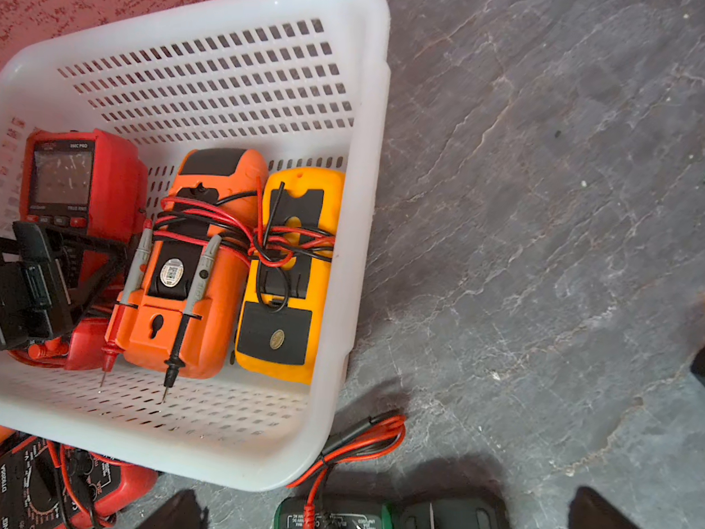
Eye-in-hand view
(1) From the camera's view, if the gripper moved a little rightward, would the space between it and the orange meter seen at <202, 317> get larger or smaller?
(A) larger (B) smaller
Solution: A
(2) During a right-to-left gripper sweep in the camera's view, is the red multimeter seen at <80, 171> reached before or after the gripper's present spot?
(A) after (B) before
Solution: A
(3) If a grasp were aimed at the exact centre of this view, on which side of the red multimeter seen at <80, 171> would the gripper close, right or left?
(A) left (B) right
Solution: B
